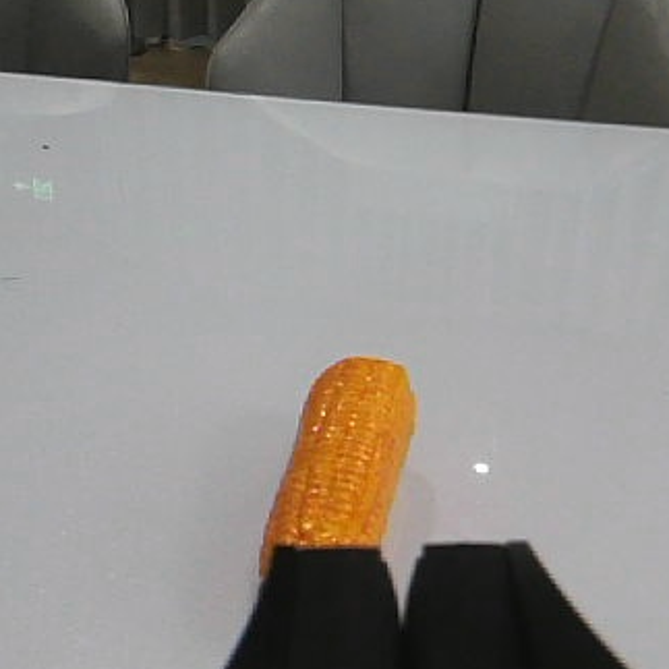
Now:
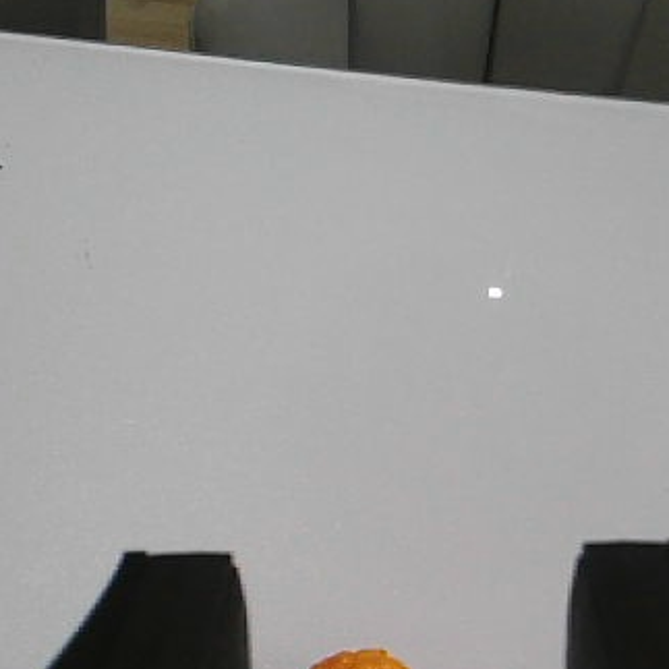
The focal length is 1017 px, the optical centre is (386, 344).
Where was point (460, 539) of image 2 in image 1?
[448, 351]
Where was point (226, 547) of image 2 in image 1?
[249, 352]
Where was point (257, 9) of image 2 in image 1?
[264, 67]
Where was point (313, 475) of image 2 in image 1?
[321, 315]
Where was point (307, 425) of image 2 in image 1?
[315, 289]
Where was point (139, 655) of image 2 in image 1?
on the gripper
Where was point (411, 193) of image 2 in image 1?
[399, 169]
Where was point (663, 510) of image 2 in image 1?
[620, 340]
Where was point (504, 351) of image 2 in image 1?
[482, 254]
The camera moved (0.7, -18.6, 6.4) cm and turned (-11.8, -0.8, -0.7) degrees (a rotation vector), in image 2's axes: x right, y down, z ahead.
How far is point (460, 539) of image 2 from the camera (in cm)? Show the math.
Same point in image 1: (448, 351)
Lens distortion: small
With the camera's turn undone = (448, 351) rotated by (11.8, 0.8, 0.7) degrees = (465, 140)
Parallax in y = 140 - 539 = -399 px
Pixels from centre = 140 - 344 = -204 px
Depth = (focal length * move down - pixels from centre * move ahead) / parallax = (1017 * (-18.6) - (-204) * 6.4) / (-399) = (-18916.2 - (-1305.6)) / (-399) = -17610.6 / (-399) = 44.1 cm
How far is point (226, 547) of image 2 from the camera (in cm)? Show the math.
Same point in image 1: (249, 352)
Lens distortion: small
With the camera's turn undone = (249, 352) rotated by (11.8, 0.8, 0.7) degrees = (262, 138)
Parallax in y = 138 - 547 = -409 px
Pixels from centre = 138 - 344 = -206 px
Depth = (focal length * move down - pixels from centre * move ahead) / parallax = (1017 * (-18.6) - (-206) * 6.4) / (-409) = (-18916.2 - (-1318.4)) / (-409) = -17597.8 / (-409) = 43.0 cm
